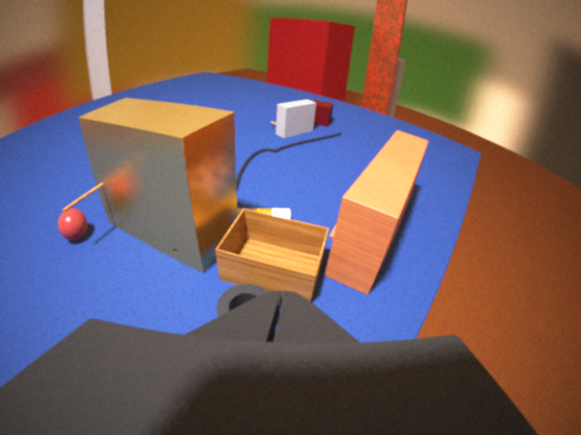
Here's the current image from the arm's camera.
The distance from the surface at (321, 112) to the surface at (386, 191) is 47 cm.
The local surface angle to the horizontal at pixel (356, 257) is 90°.
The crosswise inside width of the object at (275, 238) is 7 cm.
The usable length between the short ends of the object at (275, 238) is 9 cm.
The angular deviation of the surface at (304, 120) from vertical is 0°.
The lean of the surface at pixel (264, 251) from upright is 90°.
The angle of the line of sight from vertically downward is 52°.
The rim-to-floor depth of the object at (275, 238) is 4 cm.
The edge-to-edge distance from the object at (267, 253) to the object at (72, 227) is 20 cm.
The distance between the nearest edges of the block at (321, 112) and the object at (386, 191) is 28 cm.
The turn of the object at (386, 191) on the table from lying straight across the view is 59°.
